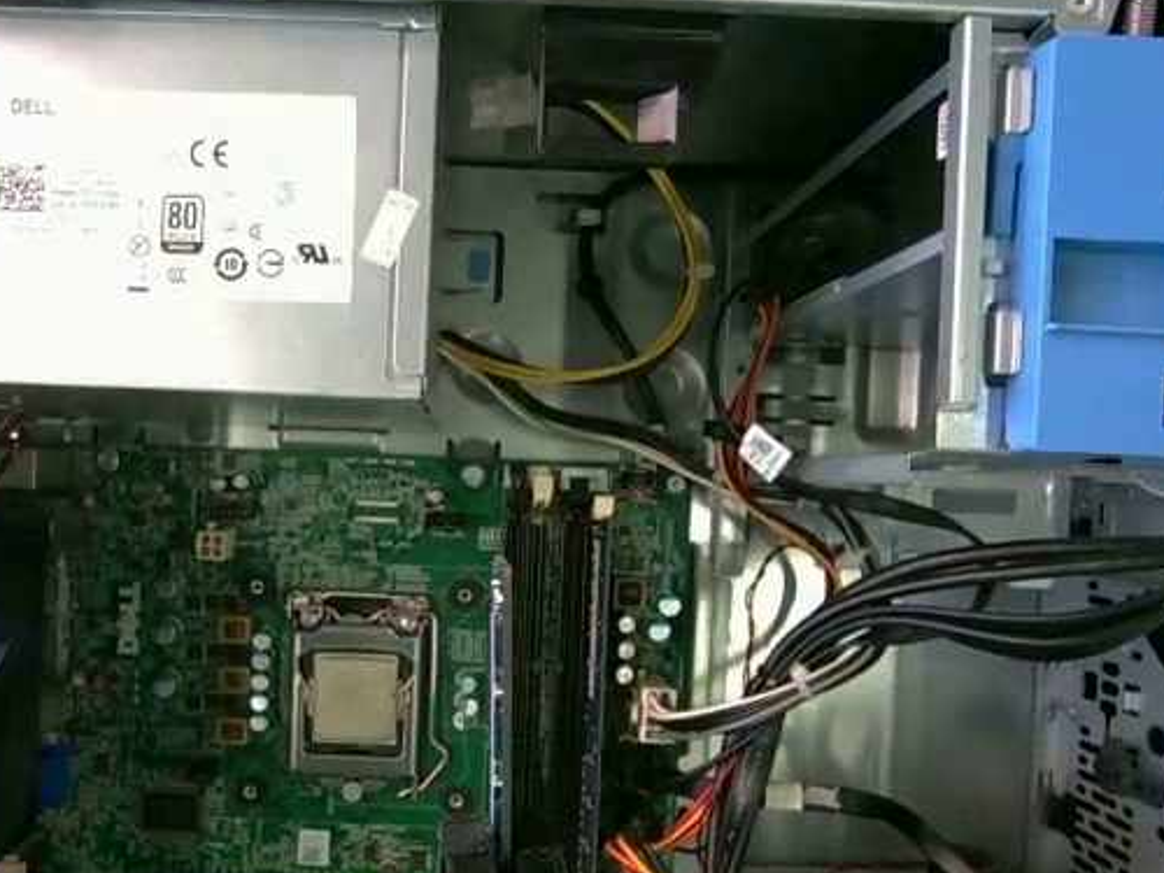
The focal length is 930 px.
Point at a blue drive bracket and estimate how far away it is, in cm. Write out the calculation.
Position in the image: (1113, 233)
Endpoints: (1092, 36), (1092, 455)
Apparent span = 455 - 36 = 419 px
Actual span: about 8.1 cm
Depth = focal length * actual span / apparent span = 930 * 8.1 / 419 = 18.0 cm
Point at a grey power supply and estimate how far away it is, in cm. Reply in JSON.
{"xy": [126, 189], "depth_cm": 19.0}
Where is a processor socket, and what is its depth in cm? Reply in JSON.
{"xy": [357, 713], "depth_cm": 32.8}
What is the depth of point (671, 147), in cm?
19.0
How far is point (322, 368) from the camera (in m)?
0.19
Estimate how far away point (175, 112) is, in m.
0.19
